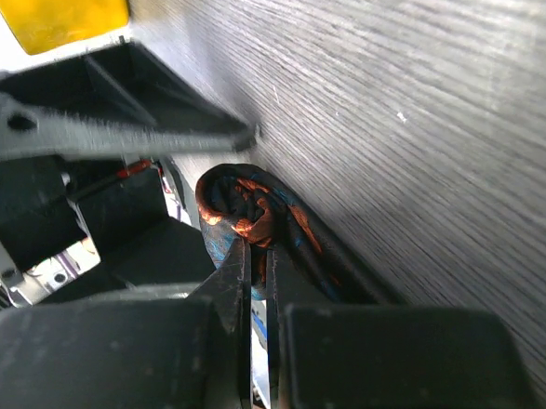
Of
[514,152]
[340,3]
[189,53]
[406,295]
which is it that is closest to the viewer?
[514,152]

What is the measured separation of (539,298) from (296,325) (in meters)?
0.049

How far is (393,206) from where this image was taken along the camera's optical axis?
0.088 m

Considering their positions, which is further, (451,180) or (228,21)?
(228,21)

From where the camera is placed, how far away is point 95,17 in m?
0.273

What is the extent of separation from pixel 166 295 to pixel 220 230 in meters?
0.059

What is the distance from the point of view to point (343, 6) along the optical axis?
75 millimetres

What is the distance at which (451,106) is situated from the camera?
6.2 cm

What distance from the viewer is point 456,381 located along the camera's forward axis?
0.101 ft

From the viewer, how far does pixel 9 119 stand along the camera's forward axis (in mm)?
125

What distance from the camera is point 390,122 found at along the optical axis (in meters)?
0.077

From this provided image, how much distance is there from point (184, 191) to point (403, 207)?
41.5 centimetres

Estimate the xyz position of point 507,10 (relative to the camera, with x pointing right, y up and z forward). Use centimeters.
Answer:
(3.1, 2.6, 4.8)

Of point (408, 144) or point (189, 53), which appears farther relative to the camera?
point (189, 53)

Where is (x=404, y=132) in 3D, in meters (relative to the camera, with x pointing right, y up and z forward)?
(0.027, 0.015, 0.075)

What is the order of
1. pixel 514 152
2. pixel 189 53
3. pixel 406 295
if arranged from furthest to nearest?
1. pixel 189 53
2. pixel 406 295
3. pixel 514 152

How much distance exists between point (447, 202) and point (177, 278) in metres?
0.148

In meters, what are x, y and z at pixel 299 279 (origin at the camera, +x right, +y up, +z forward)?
(0.007, -0.020, 0.097)

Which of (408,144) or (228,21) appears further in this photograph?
(228,21)

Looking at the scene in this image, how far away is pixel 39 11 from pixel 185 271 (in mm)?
214

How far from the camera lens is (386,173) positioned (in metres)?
0.085

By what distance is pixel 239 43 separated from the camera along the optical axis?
12.9 centimetres

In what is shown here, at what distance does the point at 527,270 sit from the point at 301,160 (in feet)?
0.246
